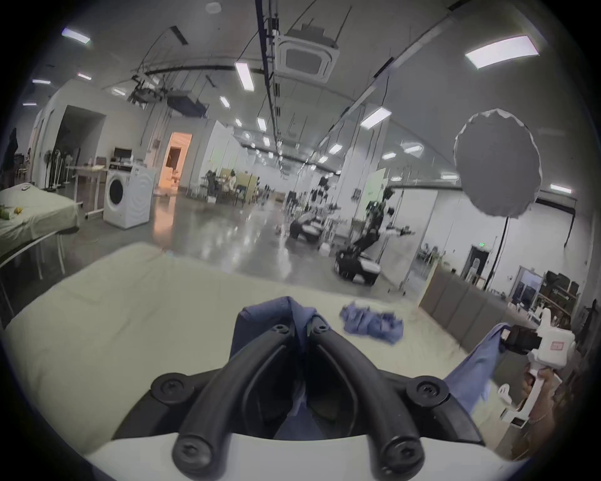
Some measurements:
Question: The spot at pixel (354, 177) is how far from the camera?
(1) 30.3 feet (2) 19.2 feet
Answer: 2

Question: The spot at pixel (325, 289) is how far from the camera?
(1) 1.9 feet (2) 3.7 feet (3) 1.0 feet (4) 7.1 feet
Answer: 4

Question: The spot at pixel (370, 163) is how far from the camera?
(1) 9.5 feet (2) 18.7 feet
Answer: 2

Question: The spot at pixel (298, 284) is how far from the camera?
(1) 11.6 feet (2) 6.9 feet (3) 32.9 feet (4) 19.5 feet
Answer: 2

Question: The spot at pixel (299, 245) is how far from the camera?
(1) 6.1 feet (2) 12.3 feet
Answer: 2

